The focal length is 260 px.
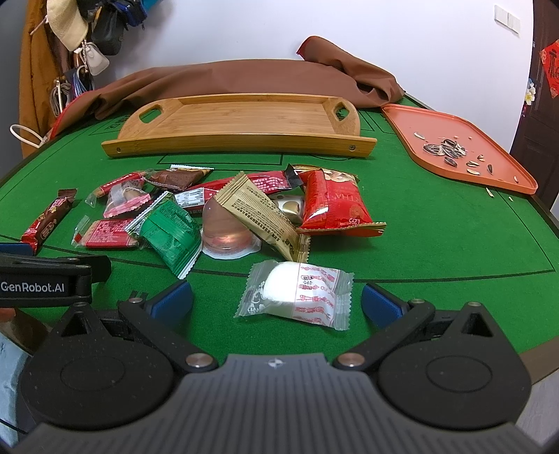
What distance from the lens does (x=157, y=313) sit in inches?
3.64

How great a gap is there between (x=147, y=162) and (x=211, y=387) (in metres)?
0.324

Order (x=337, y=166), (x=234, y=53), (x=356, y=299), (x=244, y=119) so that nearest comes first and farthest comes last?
(x=356, y=299)
(x=337, y=166)
(x=244, y=119)
(x=234, y=53)

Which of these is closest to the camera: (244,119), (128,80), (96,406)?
(96,406)

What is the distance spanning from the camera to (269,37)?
0.847m

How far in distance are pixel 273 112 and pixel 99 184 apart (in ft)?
1.008

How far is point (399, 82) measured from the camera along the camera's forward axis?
89.6 cm

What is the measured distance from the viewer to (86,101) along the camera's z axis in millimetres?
452

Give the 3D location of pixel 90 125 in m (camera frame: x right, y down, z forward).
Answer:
(-0.474, -0.248, 0.505)

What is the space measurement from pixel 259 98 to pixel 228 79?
0.098m

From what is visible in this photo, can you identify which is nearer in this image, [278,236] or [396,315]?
[396,315]

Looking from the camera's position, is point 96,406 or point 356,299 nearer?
point 96,406

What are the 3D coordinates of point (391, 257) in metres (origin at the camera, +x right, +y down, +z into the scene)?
(0.087, 0.026, 0.183)

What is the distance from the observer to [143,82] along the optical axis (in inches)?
19.41

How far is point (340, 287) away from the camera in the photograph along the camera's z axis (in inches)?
5.83

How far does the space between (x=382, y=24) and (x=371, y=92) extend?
1.866 feet

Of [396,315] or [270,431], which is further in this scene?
[396,315]

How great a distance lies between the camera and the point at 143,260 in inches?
6.91

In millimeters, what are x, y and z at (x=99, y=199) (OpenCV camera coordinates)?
(-194, -25, 238)

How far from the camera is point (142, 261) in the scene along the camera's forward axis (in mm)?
175

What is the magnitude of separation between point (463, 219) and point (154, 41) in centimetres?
126.0

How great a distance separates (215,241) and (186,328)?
0.213 feet

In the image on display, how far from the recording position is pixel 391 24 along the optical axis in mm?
743
